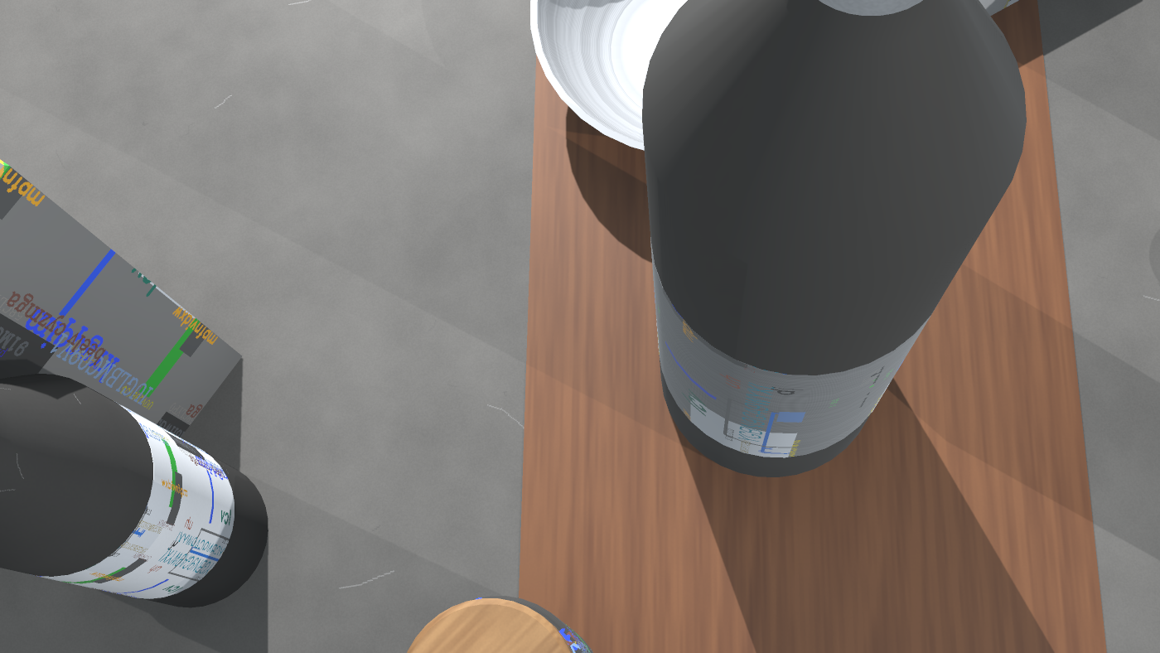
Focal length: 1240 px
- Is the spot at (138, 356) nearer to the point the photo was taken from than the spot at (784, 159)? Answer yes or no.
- No
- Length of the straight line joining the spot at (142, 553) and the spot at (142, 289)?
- 9.3 centimeters
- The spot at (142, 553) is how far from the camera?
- 40.7 centimeters
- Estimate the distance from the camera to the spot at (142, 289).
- 43.7 centimeters
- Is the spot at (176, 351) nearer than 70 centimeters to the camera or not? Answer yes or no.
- Yes
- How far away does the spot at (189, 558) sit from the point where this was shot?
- 44.0 centimeters
